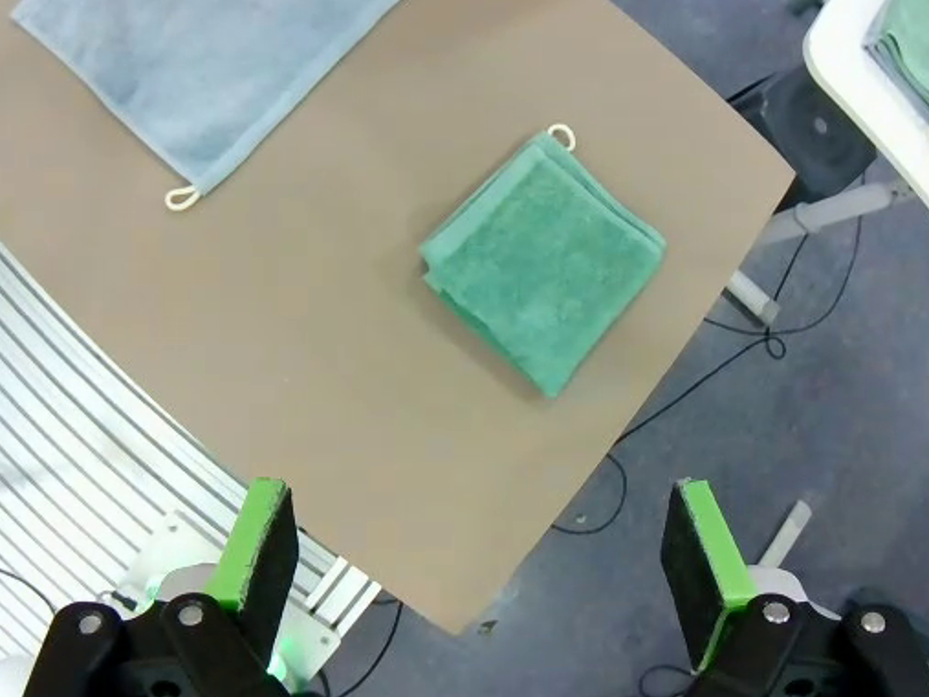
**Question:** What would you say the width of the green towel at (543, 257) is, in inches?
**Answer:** Probably around 6.6 inches.

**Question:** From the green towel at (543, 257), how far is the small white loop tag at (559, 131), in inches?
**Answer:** Close to 5.3 inches.

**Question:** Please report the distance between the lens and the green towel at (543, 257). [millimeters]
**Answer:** Estimated at 588 millimeters.

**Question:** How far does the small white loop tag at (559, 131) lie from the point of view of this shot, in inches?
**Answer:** Around 24.7 inches.

